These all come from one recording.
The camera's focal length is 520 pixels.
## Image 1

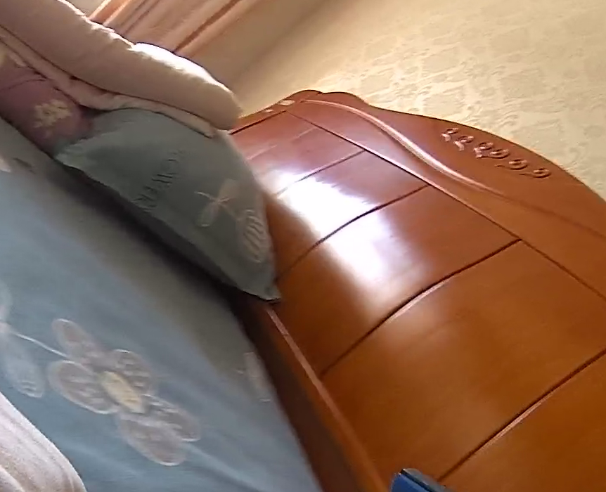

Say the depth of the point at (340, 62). About 1.953 m.
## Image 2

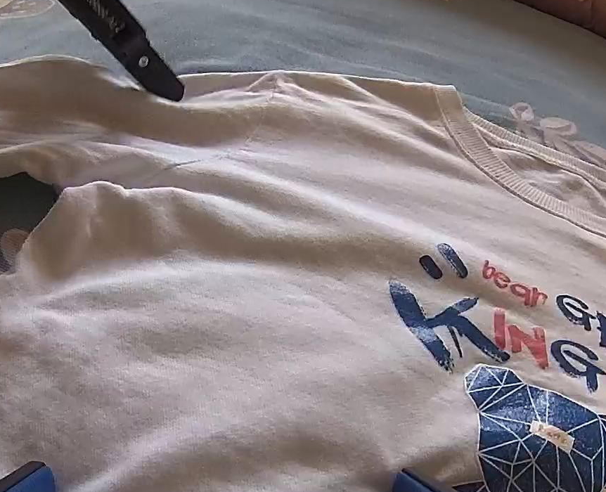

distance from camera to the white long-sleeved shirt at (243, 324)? About 0.176 m.
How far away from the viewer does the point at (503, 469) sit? About 0.147 m.
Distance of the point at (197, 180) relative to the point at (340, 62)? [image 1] About 1.292 m.
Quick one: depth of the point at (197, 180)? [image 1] About 0.859 m.
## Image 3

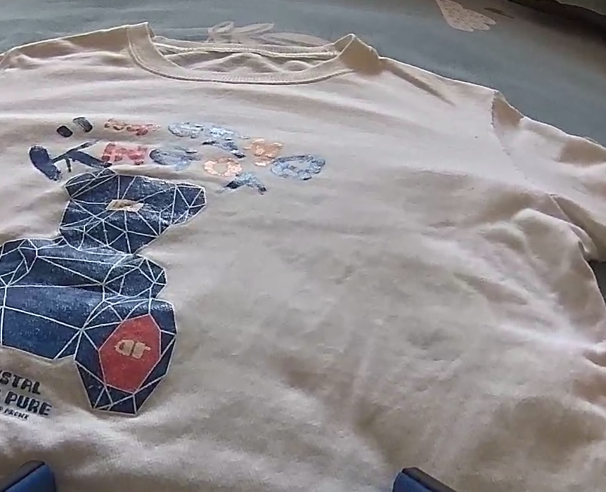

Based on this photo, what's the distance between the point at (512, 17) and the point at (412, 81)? About 0.370 m.
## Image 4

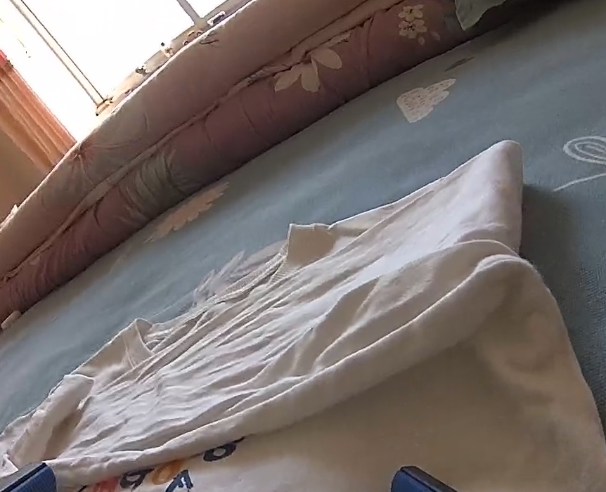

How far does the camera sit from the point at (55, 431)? About 0.326 m.
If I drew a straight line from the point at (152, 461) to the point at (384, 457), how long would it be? About 0.125 m.
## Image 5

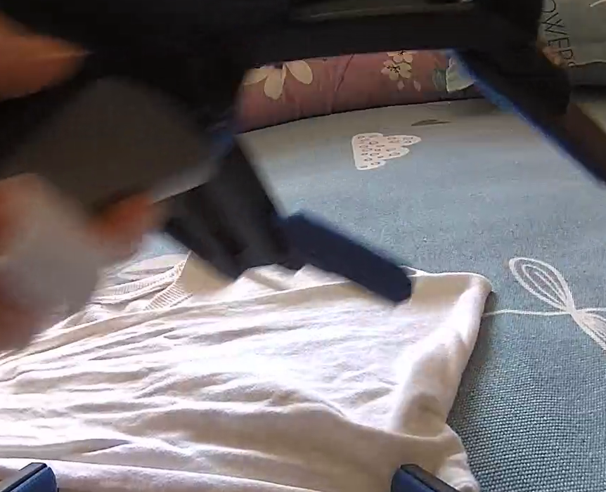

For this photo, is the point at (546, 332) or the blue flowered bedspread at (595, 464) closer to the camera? The blue flowered bedspread at (595, 464).
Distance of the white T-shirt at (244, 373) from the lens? About 0.205 m.
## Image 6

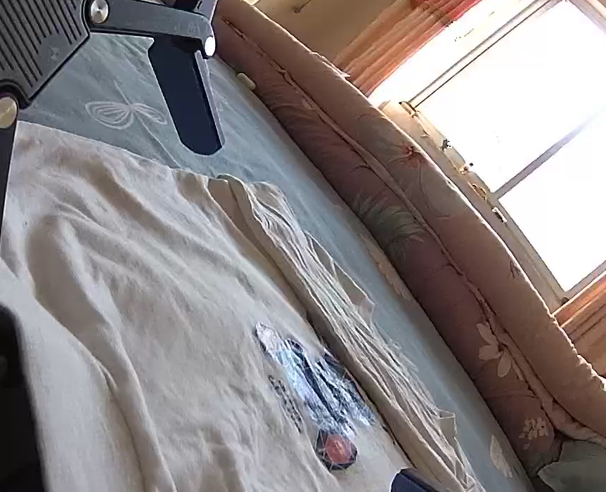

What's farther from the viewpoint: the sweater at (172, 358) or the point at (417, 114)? The point at (417, 114).
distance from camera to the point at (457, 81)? About 2.857 m.
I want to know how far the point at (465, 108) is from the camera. About 2.831 m.
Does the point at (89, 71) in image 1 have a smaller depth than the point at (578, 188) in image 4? No.
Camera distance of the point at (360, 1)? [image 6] About 2.818 m.
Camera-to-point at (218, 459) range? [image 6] About 0.201 m.
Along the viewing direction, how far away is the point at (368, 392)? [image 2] About 0.163 m.
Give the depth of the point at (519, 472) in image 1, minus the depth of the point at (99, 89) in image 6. 0.097 m.
